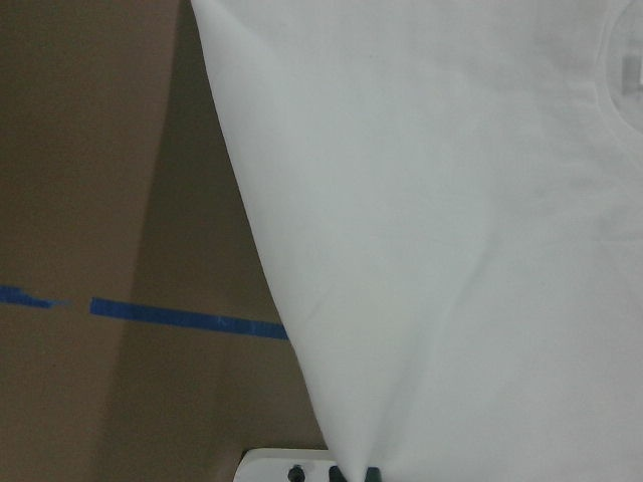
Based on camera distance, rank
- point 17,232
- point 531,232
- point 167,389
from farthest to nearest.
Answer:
point 531,232 → point 167,389 → point 17,232

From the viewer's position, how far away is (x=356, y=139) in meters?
0.293

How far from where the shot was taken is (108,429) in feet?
0.930

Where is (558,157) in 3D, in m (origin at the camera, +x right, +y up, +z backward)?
(0.165, 0.061, -0.327)

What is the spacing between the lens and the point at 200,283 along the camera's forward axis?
293 mm

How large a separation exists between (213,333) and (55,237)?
0.108 metres

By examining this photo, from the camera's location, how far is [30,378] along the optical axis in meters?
0.271

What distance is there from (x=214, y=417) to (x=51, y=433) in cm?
9.4

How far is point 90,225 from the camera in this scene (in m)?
0.276

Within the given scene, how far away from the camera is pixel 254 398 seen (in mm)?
306

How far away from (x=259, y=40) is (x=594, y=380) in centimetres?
32.5

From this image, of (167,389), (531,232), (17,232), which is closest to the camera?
(17,232)

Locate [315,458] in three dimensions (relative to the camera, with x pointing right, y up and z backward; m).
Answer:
(-0.004, -0.141, -0.306)

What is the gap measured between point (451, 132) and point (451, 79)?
35mm

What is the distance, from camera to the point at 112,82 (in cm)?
27.0

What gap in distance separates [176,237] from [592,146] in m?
0.293

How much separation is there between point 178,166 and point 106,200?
46 millimetres

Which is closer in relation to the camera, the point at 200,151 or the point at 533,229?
the point at 200,151

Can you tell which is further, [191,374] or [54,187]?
[191,374]

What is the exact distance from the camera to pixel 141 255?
28.5cm

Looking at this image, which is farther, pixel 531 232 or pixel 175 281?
pixel 531 232

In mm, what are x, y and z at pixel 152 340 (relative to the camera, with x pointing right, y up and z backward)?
(-104, -60, -287)

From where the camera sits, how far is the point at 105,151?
0.273 meters
